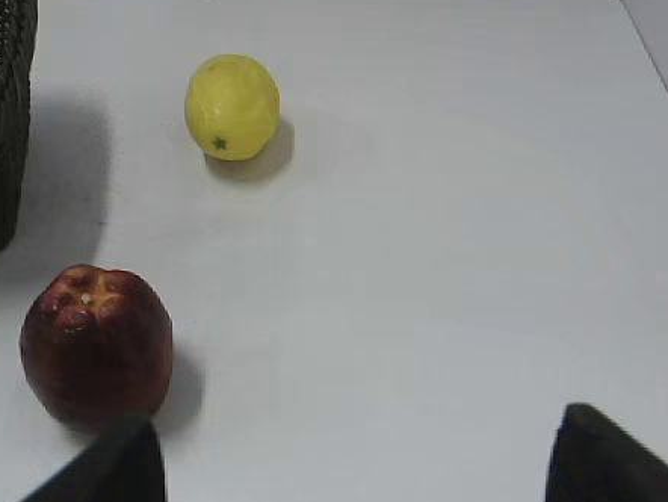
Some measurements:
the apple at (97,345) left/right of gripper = Left
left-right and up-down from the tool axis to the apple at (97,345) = Left by 0.111 metres and down by 0.072 metres
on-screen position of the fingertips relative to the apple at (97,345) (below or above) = Below
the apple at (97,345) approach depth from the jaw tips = 0.192 metres
